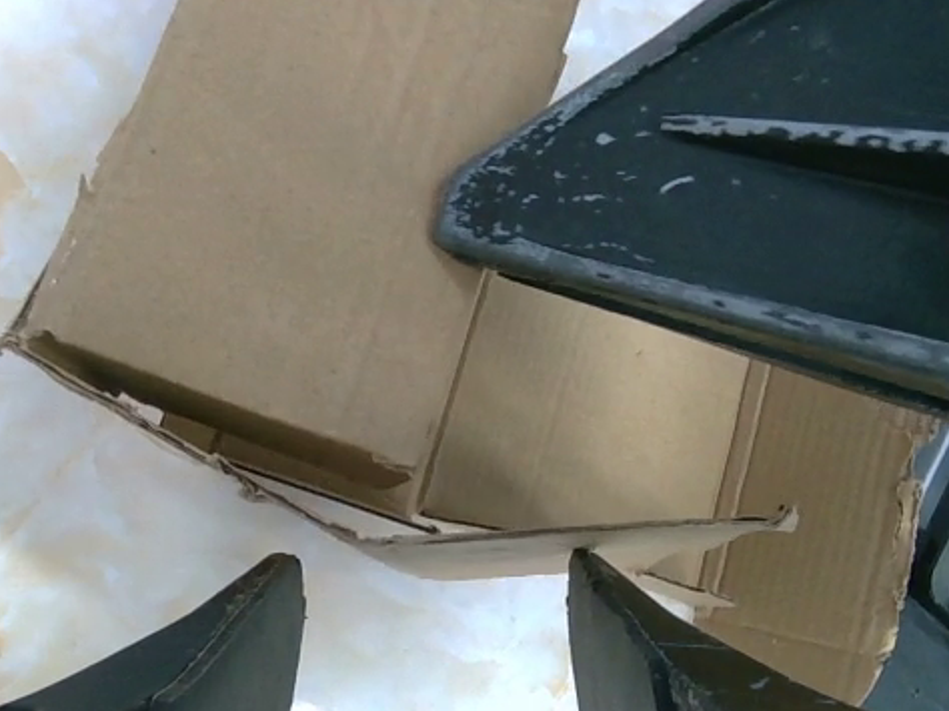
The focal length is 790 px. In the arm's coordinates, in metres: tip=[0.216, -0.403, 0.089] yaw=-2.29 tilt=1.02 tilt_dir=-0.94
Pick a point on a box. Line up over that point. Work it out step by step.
Box: at (245, 281)
Going straight down, the gripper lands at: (346, 568)
Offset right in the picture: about -0.040 m
Offset up in the picture: about 0.042 m
Picture right, in the arm's axes = (cos(yaw), sin(yaw)) = (cos(-2.29), sin(-2.29)) = (-0.659, -0.752)
Picture up, in the arm's axes = (-sin(yaw), cos(yaw)) = (0.752, -0.659)
Move = offset right * picture right + offset up * picture up = -0.040 * (-0.659, -0.752) + 0.042 * (0.752, -0.659) = (0.058, 0.002) m
Target = tip + move = (0.216, -0.403) + (0.058, 0.002) = (0.274, -0.401) m
Length of the move = sqrt(0.058^2 + 0.002^2) = 0.058 m
Lined up to begin with (within 0.02 m)? 0.058 >= 0.02, so no
